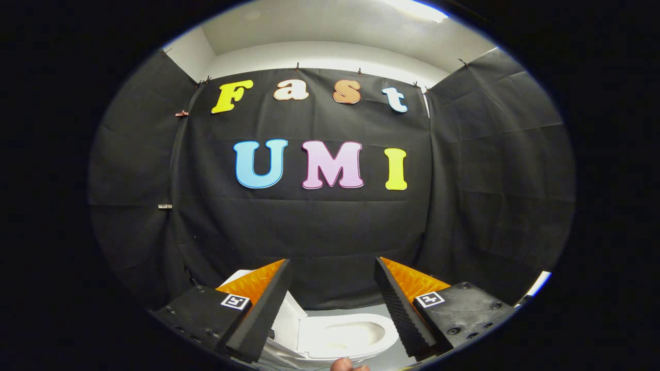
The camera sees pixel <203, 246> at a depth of 80 centimetres.
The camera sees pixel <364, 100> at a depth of 101 centimetres.
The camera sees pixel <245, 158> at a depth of 85 centimetres.
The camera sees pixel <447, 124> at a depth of 93 centimetres.
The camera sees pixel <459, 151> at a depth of 84 centimetres.
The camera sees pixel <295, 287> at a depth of 88 centimetres.
